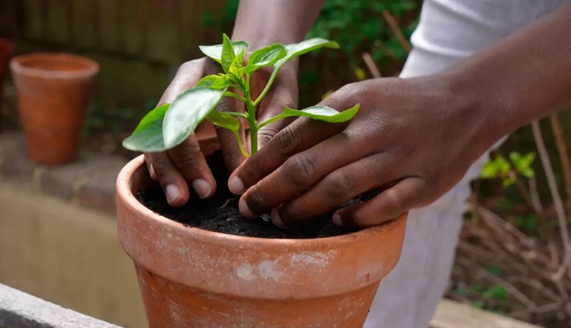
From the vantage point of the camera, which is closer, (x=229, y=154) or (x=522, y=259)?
(x=229, y=154)

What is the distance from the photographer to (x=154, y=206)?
867mm

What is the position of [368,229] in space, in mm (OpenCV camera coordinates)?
(94, 75, 771)

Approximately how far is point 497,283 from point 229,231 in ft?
5.18

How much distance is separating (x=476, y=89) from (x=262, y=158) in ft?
0.91

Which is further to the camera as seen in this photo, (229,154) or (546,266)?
(546,266)

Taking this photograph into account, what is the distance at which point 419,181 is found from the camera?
0.78m

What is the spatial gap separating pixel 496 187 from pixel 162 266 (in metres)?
2.15

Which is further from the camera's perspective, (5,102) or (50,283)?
(5,102)

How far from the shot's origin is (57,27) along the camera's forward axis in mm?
3227

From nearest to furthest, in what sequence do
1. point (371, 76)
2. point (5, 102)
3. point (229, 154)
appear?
point (229, 154) < point (371, 76) < point (5, 102)

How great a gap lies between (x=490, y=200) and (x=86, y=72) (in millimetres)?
1606

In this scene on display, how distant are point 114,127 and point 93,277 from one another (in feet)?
2.81

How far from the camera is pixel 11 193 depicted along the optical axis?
2.46m

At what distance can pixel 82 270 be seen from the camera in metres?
2.37

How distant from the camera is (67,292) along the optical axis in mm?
2412

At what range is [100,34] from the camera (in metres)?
3.15

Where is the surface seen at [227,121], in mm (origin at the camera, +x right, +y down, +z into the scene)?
(-70, -51, 810)

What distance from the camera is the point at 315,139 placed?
779mm

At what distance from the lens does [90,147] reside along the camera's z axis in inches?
110

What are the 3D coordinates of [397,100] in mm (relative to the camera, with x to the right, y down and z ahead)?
(130, -73, 788)

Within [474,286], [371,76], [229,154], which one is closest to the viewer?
[229,154]

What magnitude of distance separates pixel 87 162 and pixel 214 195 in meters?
1.82
